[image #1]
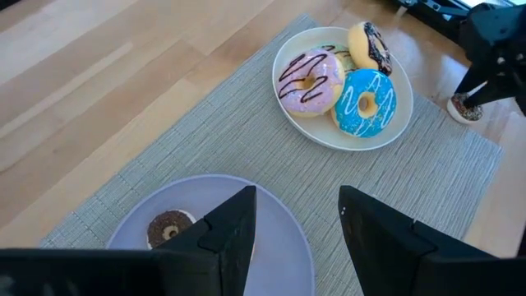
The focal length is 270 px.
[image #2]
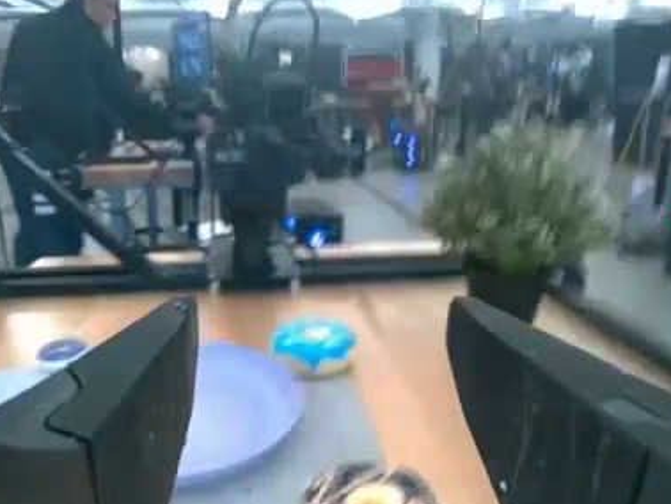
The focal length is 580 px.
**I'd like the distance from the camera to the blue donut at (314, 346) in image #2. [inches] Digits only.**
21.6

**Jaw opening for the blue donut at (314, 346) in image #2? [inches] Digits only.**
3.1

